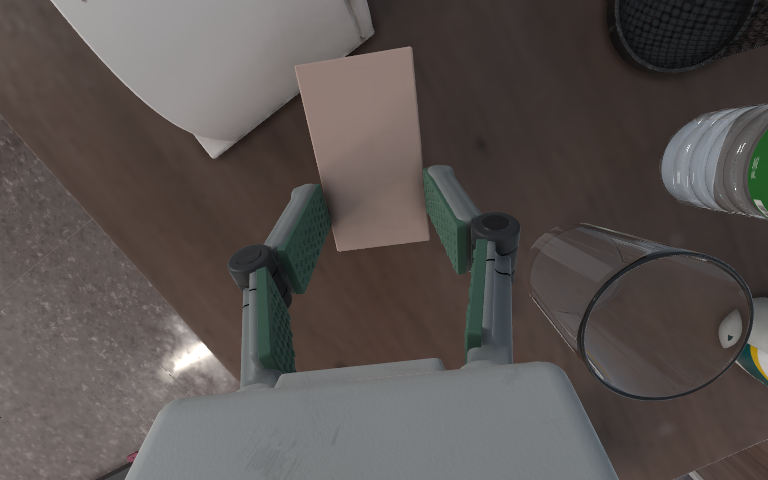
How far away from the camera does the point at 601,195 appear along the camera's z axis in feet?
0.773

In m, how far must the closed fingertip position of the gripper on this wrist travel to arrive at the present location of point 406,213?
0.020

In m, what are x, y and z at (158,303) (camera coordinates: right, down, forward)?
(-0.816, 0.230, 1.207)

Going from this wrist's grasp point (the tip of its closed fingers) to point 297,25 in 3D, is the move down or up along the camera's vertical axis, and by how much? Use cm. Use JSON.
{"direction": "up", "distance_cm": 9.0}

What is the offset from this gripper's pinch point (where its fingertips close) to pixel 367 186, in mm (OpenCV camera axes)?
(-4, -11, 5)

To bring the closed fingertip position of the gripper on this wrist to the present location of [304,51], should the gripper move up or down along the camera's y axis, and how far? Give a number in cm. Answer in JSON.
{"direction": "up", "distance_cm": 8.6}

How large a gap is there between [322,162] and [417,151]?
0.148ft

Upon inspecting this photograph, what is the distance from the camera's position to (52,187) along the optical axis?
1.113 metres

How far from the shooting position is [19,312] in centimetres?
123.7

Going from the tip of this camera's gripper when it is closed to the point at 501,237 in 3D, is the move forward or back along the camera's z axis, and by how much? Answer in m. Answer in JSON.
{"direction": "back", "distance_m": 0.050}

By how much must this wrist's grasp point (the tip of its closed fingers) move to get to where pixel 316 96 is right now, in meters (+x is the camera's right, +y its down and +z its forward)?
(-0.025, -0.047, -0.012)

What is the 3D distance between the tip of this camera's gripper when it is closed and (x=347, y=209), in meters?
0.018

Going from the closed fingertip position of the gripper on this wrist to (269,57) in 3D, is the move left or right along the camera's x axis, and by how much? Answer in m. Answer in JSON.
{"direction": "left", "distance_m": 0.054}

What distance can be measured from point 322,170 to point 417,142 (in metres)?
0.047

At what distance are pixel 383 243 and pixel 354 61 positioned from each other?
8.6 cm

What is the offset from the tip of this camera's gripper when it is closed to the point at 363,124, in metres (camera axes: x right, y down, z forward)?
(-0.005, -0.037, -0.007)

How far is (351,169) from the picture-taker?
0.159m

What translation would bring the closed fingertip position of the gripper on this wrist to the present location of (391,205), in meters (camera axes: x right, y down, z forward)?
(0.008, -0.002, 0.010)

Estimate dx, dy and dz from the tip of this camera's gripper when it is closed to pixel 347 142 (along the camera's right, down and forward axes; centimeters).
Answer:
(-1.3, -3.0, -0.4)

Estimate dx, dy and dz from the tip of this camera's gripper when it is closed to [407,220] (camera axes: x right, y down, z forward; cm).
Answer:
(1.6, 0.5, 1.3)
